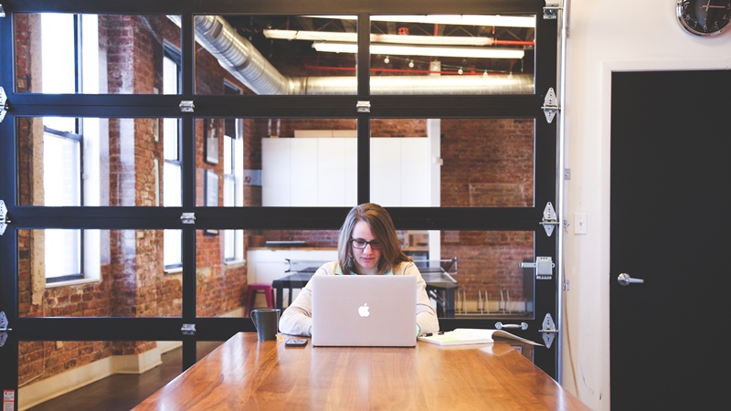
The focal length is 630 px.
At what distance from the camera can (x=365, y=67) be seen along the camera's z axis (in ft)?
11.6

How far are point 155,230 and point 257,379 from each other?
6.61ft

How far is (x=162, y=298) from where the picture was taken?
378cm

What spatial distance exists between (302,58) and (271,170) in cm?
67

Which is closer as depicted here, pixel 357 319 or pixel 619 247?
pixel 357 319

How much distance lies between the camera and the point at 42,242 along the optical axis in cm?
374

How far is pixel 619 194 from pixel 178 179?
2479mm

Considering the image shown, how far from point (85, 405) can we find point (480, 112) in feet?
9.90

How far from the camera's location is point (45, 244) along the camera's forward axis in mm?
3760

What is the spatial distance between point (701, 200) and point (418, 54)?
70.4 inches

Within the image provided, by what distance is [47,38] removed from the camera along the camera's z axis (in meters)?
4.01

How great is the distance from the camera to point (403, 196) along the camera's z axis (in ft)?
11.7

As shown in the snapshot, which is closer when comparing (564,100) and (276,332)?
(276,332)

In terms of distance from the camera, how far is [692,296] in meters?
3.51

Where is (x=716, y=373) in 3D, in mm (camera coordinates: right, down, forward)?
(1943, 927, 3498)

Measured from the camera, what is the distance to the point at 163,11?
3562 millimetres

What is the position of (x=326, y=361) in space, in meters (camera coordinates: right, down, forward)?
(-0.13, 0.51, 2.05)

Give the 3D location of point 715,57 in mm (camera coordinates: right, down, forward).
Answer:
(1920, -816, 3475)

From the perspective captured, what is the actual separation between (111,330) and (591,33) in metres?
3.14

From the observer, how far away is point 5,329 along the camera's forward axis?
3.55 meters
